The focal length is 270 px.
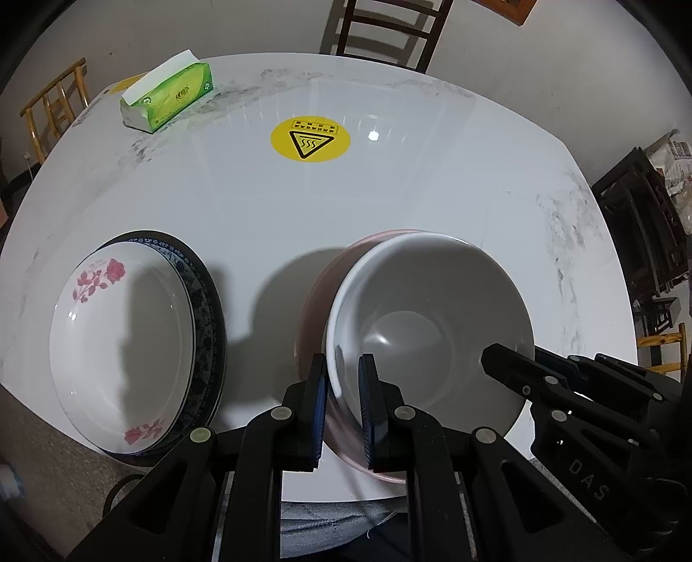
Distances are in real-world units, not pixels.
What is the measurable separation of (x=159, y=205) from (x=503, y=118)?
2.177 feet

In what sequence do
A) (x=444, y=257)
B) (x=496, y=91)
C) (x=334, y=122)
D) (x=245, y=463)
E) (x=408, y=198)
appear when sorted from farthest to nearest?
1. (x=496, y=91)
2. (x=334, y=122)
3. (x=408, y=198)
4. (x=444, y=257)
5. (x=245, y=463)

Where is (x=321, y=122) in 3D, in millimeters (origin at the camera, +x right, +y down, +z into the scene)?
(-31, -225, 297)

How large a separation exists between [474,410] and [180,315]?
203 millimetres

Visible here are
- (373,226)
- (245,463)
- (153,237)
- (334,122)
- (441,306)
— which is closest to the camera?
(245,463)

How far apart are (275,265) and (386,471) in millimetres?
192

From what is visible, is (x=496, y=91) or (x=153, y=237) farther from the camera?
(x=496, y=91)

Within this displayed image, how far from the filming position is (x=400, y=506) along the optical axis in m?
0.190

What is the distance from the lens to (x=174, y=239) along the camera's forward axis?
0.186m

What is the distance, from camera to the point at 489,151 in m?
0.348

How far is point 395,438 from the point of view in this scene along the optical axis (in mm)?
72

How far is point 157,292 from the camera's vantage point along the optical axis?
184 mm

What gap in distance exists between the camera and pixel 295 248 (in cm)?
23.3

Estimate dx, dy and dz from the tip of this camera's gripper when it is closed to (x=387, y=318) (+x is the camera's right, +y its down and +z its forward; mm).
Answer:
(27, -19, 36)

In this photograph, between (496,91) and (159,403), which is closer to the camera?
(159,403)

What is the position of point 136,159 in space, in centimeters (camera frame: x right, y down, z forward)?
(-27.9, -18.0, 24.0)

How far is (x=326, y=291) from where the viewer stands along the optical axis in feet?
0.515

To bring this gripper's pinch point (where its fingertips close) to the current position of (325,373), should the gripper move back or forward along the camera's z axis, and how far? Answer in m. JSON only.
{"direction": "back", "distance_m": 0.027}

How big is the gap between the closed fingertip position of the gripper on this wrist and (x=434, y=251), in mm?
76

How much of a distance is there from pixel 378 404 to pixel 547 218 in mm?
425

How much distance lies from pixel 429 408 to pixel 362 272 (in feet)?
0.338

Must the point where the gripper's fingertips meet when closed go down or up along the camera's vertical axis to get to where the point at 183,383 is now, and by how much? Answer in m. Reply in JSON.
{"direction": "down", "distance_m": 0.025}

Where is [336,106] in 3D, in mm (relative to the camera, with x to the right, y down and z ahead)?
(-12, -270, 316)

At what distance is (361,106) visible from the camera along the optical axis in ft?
1.070

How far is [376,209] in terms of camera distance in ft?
0.858

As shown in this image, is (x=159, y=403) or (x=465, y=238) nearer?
(x=159, y=403)

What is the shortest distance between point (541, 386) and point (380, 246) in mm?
99
